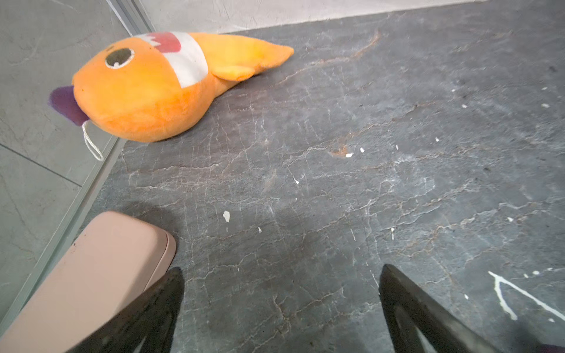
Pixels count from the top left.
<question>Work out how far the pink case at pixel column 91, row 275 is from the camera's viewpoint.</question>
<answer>Approx. 13.9 centimeters.</answer>
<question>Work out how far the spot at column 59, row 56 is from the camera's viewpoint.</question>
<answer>Approx. 27.3 centimeters.</answer>
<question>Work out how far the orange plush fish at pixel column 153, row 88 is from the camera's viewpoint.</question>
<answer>Approx. 17.6 centimeters.</answer>
